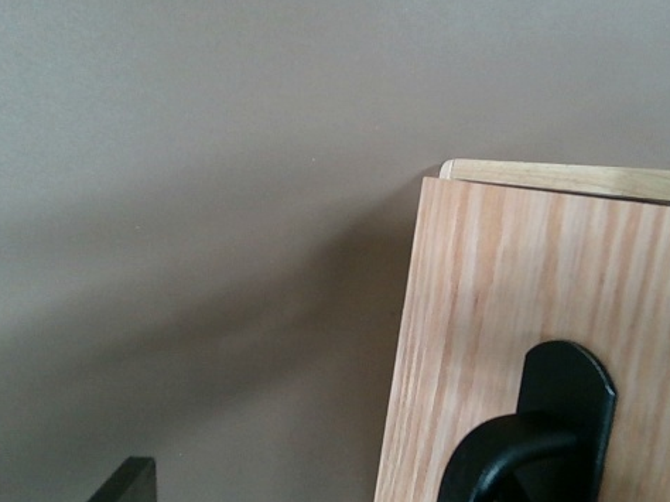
<question>How far off is the spot at <491, 331> from whoever took this picture? Tell me briefly.</question>
<answer>Estimated at 20.5 centimetres.</answer>
<question>For this photo, is the spot at <335, 0> or the spot at <13, 81> closer to the camera? Answer in a sentence.</question>
<answer>The spot at <13, 81> is closer.</answer>
<question>Who's farther from the camera here, the spot at <248, 219> or the spot at <304, 446>? Answer in a sentence.</question>
<answer>The spot at <304, 446> lies farther out.</answer>
<question>At what distance from the camera does the spot at <320, 251> appear? Tell me briefly.</question>
<answer>Somewhere near 37.0 centimetres.</answer>
